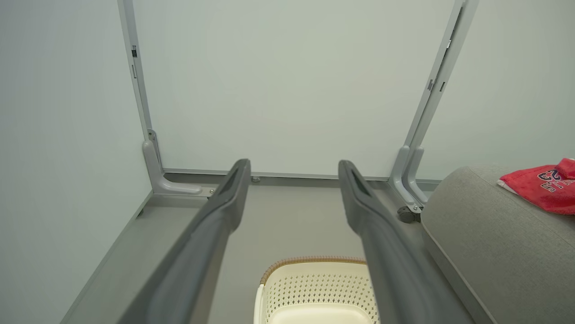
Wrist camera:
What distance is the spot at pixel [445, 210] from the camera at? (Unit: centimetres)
58.0 centimetres

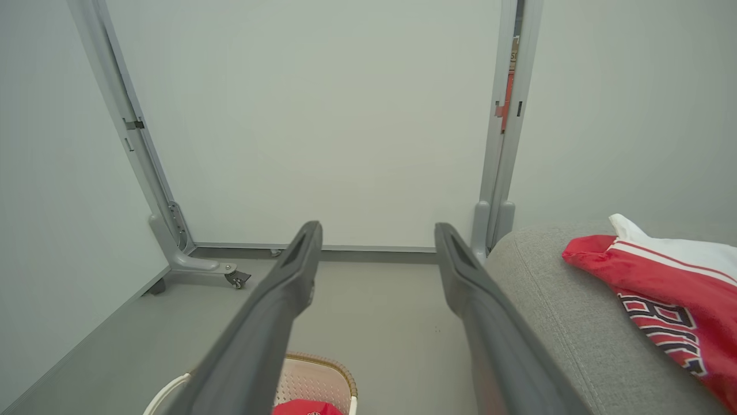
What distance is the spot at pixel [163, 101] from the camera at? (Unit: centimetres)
77.1 centimetres

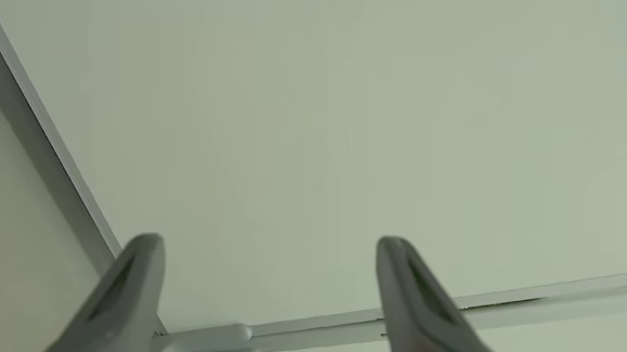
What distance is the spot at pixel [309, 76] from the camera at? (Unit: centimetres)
69.3 centimetres

